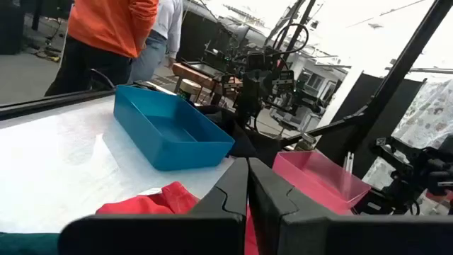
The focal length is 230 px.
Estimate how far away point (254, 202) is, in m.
0.09
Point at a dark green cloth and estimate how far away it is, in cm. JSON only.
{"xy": [18, 244], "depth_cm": 20.5}
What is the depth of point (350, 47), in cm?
370.0
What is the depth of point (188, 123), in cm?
60.4
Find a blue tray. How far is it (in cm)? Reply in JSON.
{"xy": [165, 146], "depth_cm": 38.6}
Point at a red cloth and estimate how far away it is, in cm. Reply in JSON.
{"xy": [175, 201], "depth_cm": 31.4}
